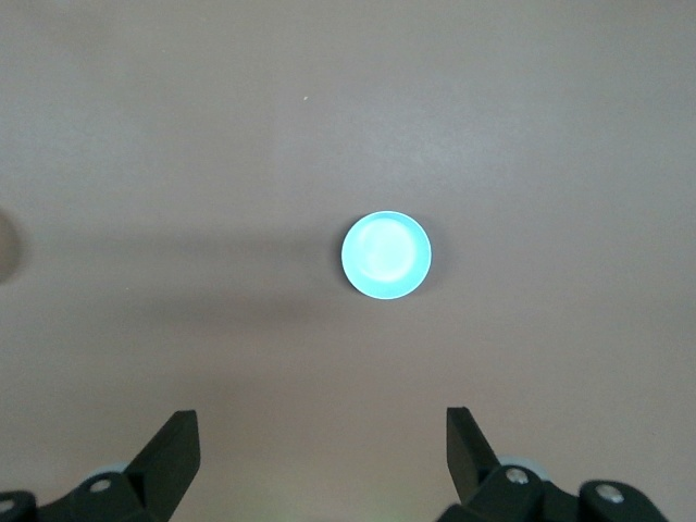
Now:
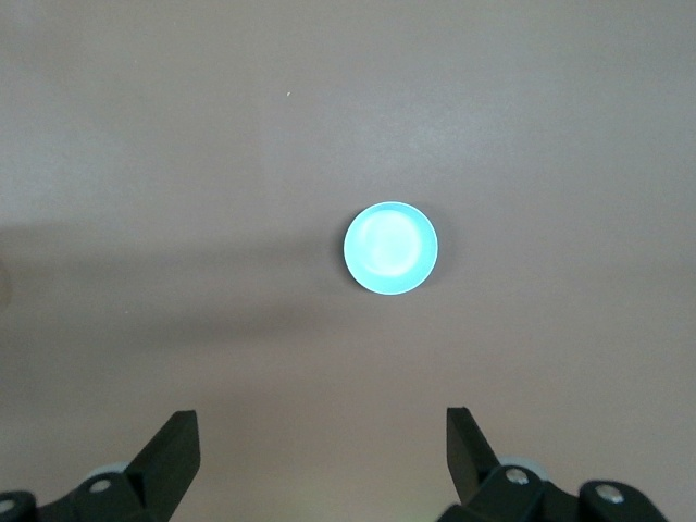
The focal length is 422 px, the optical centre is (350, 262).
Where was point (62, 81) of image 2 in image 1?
[91, 61]
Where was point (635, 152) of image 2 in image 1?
[626, 190]
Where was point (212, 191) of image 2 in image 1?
[222, 182]
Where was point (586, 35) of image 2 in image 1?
[591, 75]
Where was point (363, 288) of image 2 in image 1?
[357, 291]
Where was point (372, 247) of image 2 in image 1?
[369, 252]
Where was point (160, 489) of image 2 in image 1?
on the gripper
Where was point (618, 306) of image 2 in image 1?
[595, 333]
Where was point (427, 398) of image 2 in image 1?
[406, 402]
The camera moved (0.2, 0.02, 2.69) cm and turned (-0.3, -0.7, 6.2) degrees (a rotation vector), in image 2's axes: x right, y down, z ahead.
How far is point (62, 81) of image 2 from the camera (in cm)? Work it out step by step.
Same point in image 1: (91, 61)
Lens distortion: small
Corrected for the turn = (91, 61) rotated by (0.3, 0.7, -6.2) degrees = (77, 89)
Disparity in x = 77 - 62 = 15 px
Pixels from centre = 77 - 350 = -273 px
Depth = (focal length * move right - pixels from centre * move ahead) / disparity = (422 * 0.2 - (-273) * 2.69) / 15 = (84.4 - (-734.37)) / 15 = 818.77 / 15 = 54.6 cm
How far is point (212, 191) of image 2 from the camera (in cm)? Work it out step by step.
Same point in image 1: (222, 182)
Lens distortion: small
Corrected for the turn = (222, 182) rotated by (0.3, 0.7, -6.2) degrees = (220, 194)
Disparity in x = 220 - 212 = 8 px, too small to triangulate
Depth by eye ≈ 56.5 cm
